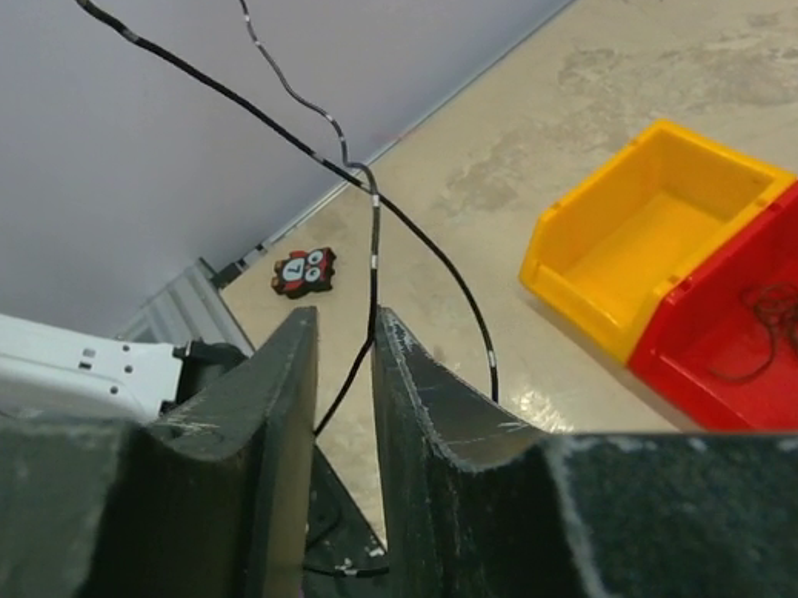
1. Before I go further, how long is the yellow bin near [640, 223]? A rough figure will do.
180 mm
2. Give me the depth of the yellow bin near [640, 223]. A rough figure will do.
548 mm
